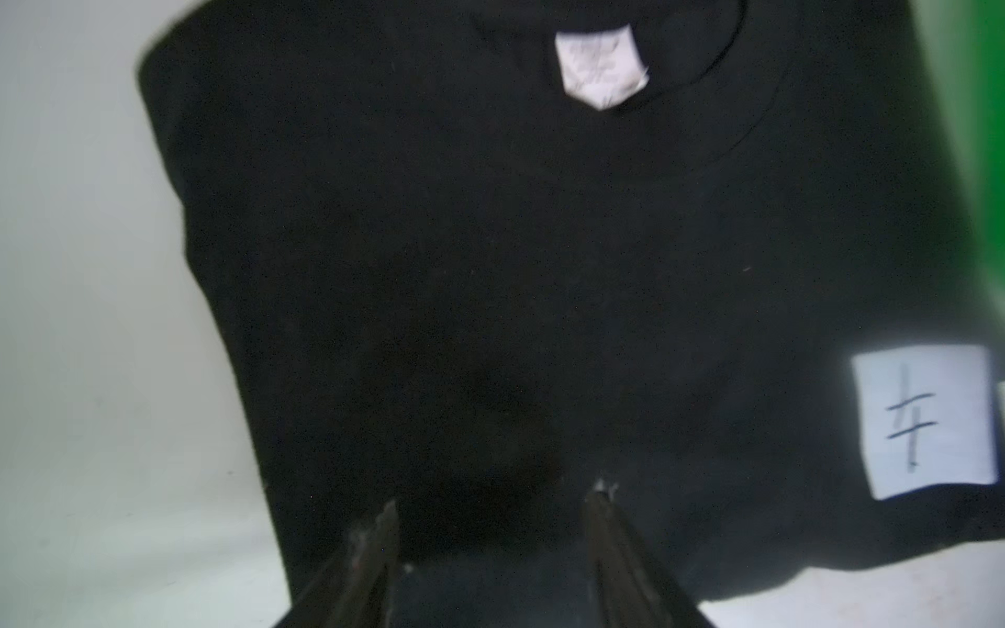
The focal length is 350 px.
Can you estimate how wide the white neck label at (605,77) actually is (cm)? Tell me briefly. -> Best guess: 3.1 cm.
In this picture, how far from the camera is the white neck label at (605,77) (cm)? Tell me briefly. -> The camera is 13.1 cm from the white neck label at (605,77).
